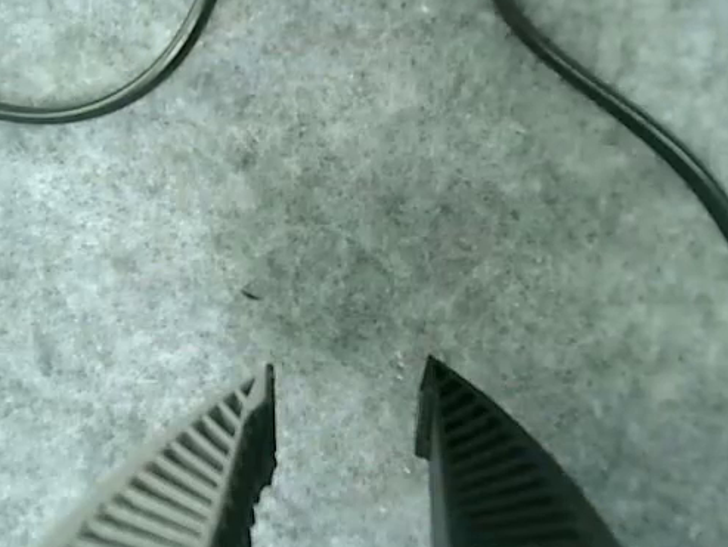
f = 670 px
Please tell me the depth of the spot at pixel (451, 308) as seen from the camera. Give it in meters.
The depth is 0.137m.
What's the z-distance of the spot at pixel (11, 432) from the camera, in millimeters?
141mm, roughly.
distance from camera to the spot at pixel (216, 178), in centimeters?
It's roughly 13.5cm from the lens.
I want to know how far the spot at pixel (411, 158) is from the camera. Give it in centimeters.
About 13.4cm from the camera.
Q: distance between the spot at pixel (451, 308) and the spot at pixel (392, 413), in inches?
Somewhere around 1.0in.
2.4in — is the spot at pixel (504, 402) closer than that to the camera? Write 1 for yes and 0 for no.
0
